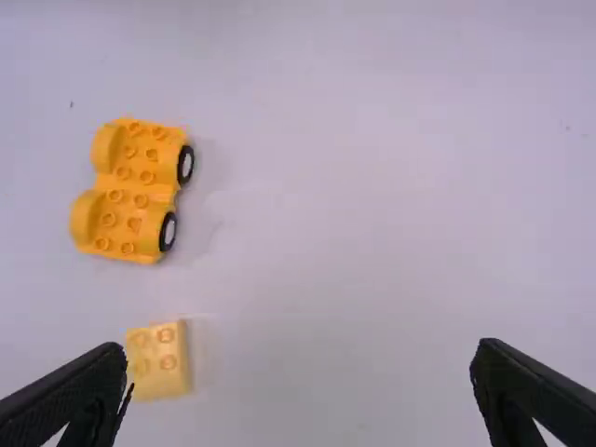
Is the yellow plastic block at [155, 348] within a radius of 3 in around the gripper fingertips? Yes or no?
no

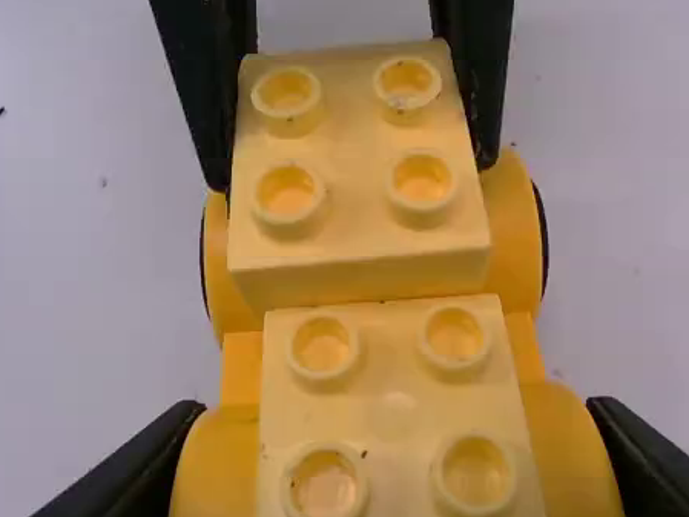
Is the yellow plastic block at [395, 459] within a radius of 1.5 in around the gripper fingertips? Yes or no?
yes

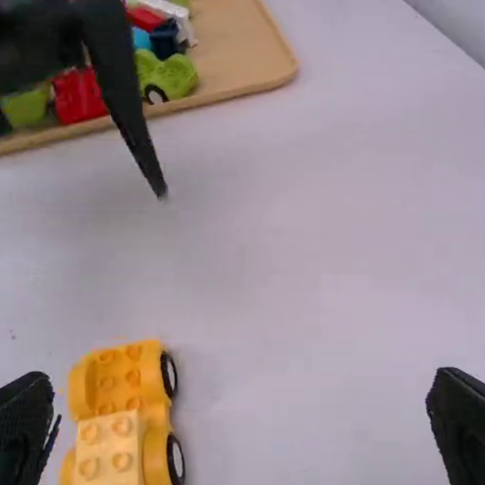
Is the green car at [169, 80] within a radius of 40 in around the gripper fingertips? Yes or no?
yes

